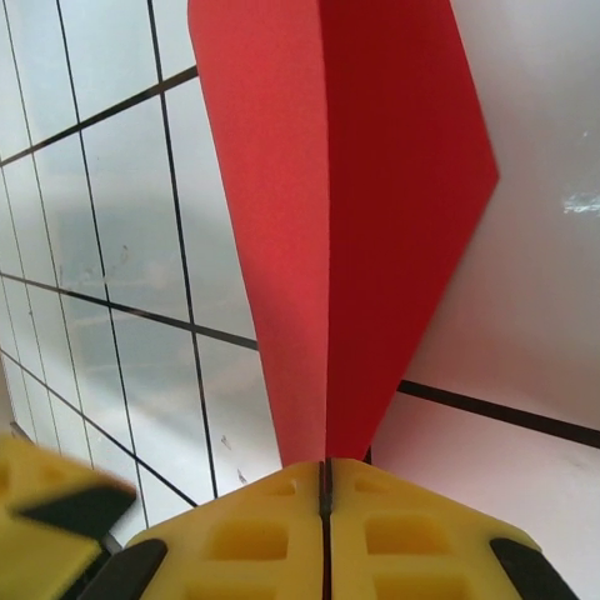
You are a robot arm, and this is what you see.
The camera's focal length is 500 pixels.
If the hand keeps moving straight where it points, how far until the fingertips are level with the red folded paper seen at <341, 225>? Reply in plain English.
Looking down the gripper's axis, the fingertips are behind the red folded paper seen at <341, 225> by 4.3 centimetres.

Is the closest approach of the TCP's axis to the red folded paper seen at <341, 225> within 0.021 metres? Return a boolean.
false

